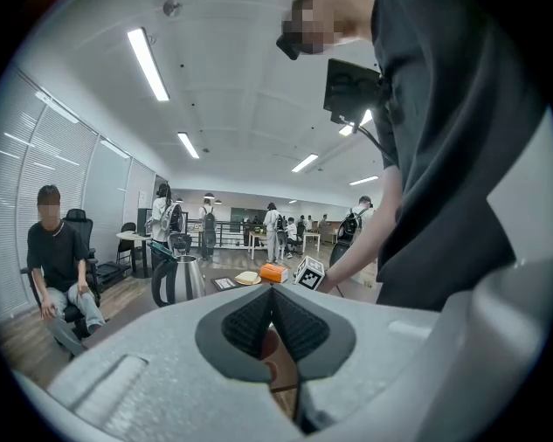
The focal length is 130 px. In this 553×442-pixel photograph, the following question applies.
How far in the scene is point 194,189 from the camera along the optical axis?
14.098 ft

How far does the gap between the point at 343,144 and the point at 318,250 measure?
4002mm

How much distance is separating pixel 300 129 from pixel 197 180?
153.82 inches

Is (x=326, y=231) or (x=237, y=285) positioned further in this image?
(x=326, y=231)

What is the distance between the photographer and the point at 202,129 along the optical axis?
3.145 metres

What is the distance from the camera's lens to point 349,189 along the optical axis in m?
6.044

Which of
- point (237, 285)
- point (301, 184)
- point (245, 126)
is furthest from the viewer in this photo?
point (301, 184)

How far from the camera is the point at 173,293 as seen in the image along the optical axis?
14.47 inches

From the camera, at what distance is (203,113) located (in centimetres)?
255.6

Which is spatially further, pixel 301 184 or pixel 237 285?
pixel 301 184

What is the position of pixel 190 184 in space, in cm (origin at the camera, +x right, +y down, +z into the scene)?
(-316.1, -133.2, 423.3)

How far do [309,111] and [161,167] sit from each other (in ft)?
14.616

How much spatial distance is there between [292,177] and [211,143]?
330.7 cm

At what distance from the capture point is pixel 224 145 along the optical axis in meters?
4.027

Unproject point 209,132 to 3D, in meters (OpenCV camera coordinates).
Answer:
(-2.028, -2.695, 3.296)

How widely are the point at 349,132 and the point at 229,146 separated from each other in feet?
12.364

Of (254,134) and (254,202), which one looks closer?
(254,134)

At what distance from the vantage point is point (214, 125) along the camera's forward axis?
9.974 feet

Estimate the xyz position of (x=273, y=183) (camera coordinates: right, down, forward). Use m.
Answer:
(-0.103, -1.475, 5.117)

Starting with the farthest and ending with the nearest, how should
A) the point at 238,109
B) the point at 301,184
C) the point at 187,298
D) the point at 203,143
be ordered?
1. the point at 301,184
2. the point at 203,143
3. the point at 238,109
4. the point at 187,298

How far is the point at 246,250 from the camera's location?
488.2 centimetres

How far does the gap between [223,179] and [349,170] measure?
4.964 m

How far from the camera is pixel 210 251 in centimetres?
354.4
